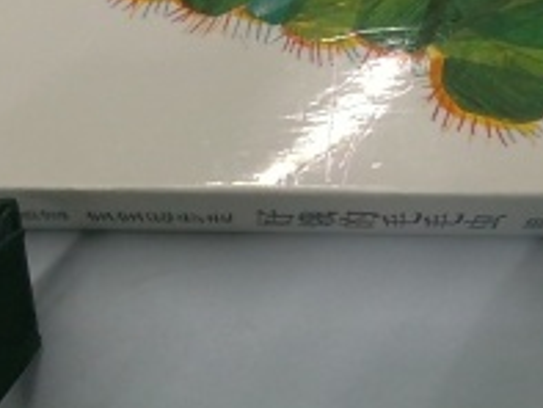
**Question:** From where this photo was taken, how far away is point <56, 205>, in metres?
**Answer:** 0.091

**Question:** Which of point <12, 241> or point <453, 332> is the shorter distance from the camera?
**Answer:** point <12, 241>

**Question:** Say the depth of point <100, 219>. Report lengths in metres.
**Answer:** 0.098

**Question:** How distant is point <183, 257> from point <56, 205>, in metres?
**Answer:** 0.025

